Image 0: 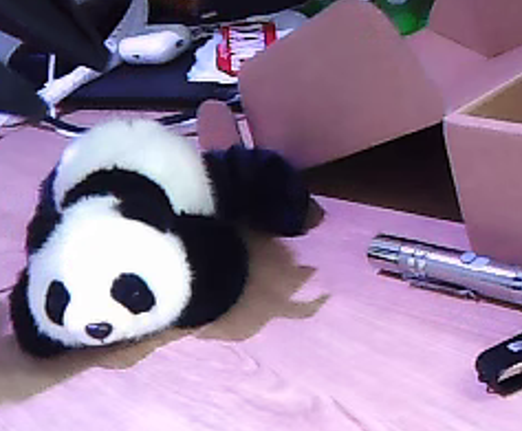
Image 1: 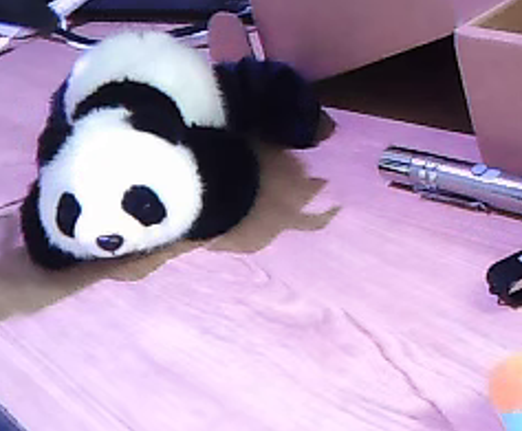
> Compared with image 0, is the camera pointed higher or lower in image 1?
lower
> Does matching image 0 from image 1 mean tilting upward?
yes
